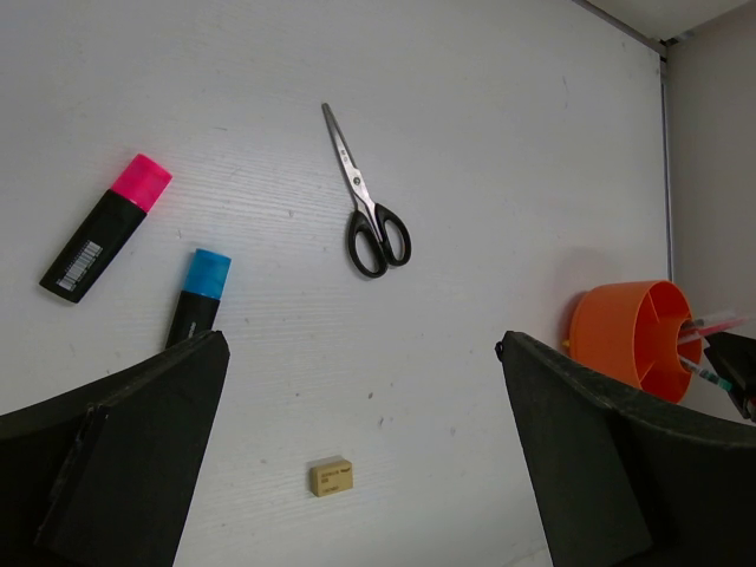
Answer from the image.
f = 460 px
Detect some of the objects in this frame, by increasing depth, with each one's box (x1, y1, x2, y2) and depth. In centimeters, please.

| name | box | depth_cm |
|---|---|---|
| pink black highlighter | [40, 154, 172, 302] | 29.6 |
| blue black highlighter | [165, 248, 232, 348] | 32.0 |
| small beige block | [309, 460, 353, 497] | 37.9 |
| black-handled scissors | [322, 104, 411, 279] | 41.4 |
| orange pen holder | [569, 281, 703, 403] | 49.2 |

